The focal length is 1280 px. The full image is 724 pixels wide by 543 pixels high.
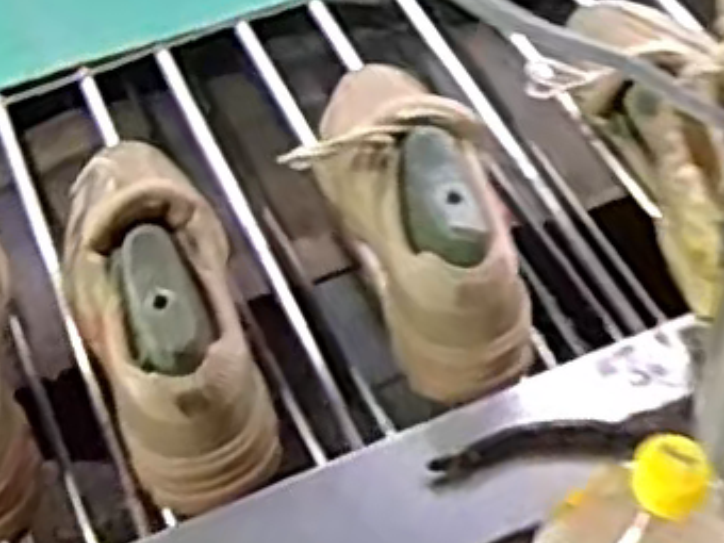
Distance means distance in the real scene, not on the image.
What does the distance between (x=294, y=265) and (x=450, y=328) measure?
0.596 meters

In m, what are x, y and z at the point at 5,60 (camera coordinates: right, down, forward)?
(-0.347, -0.206, 1.244)

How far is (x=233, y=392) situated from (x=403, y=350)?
126 mm

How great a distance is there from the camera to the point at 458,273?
76.6 centimetres

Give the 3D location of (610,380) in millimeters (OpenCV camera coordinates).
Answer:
(159, 70, 818)

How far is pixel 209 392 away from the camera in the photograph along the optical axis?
0.747 meters

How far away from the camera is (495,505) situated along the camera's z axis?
2.478ft

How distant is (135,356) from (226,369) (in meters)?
0.054

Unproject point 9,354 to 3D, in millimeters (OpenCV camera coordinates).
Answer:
(-375, 88, 1372)

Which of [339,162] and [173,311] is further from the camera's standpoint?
[339,162]

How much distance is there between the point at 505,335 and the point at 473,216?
86 millimetres

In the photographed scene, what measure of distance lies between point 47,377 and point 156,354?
2.286 ft

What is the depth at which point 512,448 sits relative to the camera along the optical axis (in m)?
0.781

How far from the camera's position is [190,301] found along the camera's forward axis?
0.757 metres

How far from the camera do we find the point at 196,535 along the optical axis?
2.470 ft

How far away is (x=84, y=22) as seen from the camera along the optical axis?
1282 mm

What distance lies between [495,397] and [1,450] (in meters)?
0.308

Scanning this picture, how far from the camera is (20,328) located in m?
1.365

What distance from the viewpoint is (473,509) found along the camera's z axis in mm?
754
